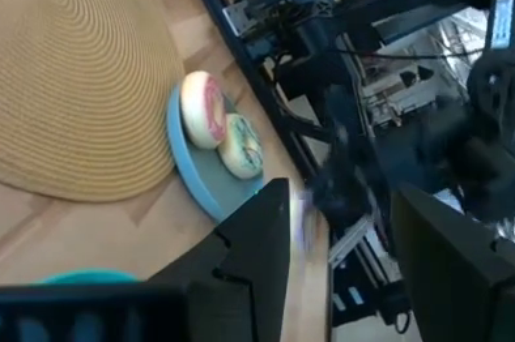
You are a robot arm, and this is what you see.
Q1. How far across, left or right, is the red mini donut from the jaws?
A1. For the red mini donut: 11.0 cm left.

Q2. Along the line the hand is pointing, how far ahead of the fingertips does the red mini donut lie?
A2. About 28.4 cm along the axis.

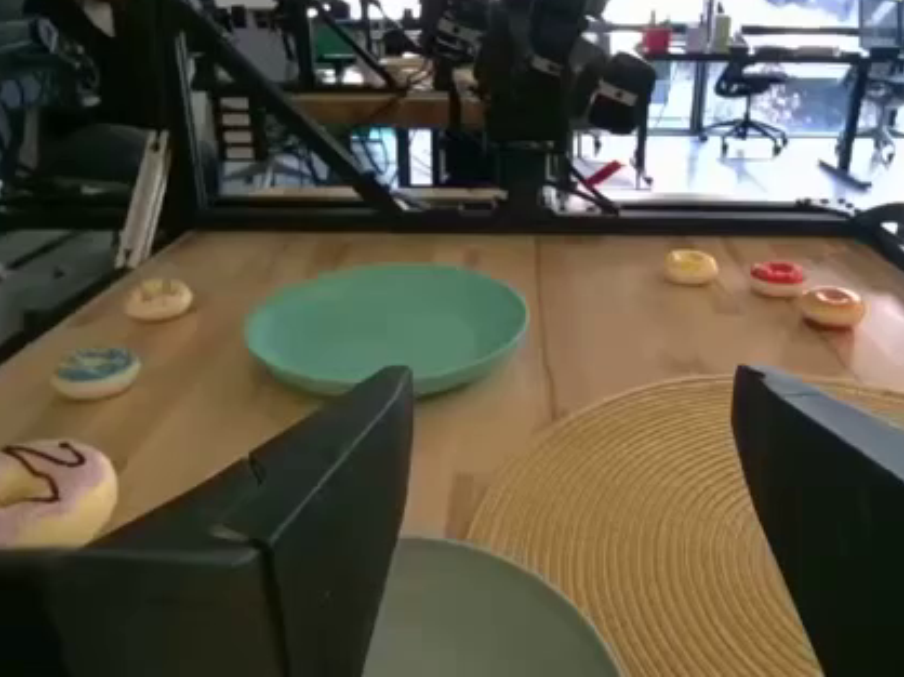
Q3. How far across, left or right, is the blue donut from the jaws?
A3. For the blue donut: 28.8 cm left.

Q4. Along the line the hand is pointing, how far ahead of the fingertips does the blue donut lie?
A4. About 30.5 cm along the axis.

